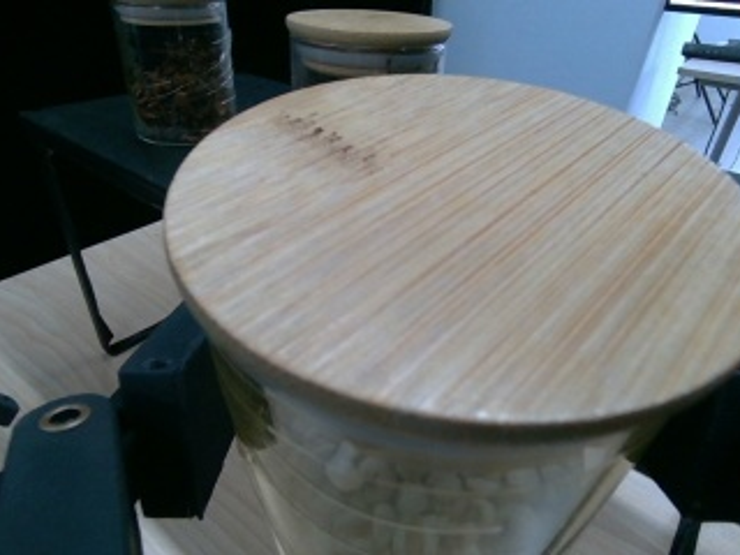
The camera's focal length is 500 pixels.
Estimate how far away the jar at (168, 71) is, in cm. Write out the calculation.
Actual span ≈ 6.0 cm
Endpoints: (125, 75), (229, 66)
Span in the image = √((229 - 125)² + (75 - 66)²) = 104 px
Distance = focal length · actual span / span in the image = 500 · 6.0 / 104 = 28.8 cm
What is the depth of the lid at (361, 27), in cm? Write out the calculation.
Actual span ≈ 6.2 cm
Endpoints: (287, 24), (449, 31)
Span in the image = √((449 - 287)² + (31 - 24)²) = 162 px
Distance = focal length · actual span / span in the image = 500 · 6.2 / 162 = 19.1 cm
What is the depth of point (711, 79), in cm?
121.8
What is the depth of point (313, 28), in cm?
18.5
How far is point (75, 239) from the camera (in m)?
0.390
